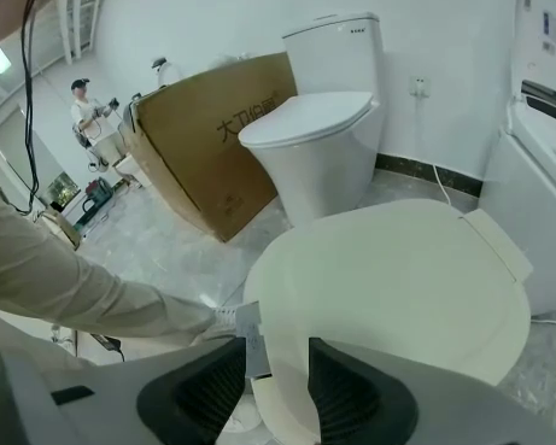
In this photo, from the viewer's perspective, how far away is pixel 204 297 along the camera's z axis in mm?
626

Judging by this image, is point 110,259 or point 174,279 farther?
point 110,259

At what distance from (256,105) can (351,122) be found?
0.454 m

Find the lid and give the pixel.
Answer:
(407, 285)

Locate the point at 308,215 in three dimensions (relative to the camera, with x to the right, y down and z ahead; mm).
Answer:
(108, -27, 654)

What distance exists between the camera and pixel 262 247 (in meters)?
0.729

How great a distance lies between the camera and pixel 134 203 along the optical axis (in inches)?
63.36

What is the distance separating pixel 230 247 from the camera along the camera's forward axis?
30.43 inches

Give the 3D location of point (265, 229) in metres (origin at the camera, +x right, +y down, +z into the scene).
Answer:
(-0.053, 0.031, 0.798)

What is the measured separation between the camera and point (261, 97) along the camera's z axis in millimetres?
706

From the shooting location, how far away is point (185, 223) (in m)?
1.011

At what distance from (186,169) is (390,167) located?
94.4 centimetres

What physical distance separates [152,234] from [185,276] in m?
0.557

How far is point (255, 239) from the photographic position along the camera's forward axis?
0.772 metres

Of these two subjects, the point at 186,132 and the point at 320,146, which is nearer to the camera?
the point at 320,146

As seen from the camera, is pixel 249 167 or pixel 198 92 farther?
pixel 249 167

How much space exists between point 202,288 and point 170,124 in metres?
0.594

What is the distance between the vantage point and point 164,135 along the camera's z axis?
0.491 metres
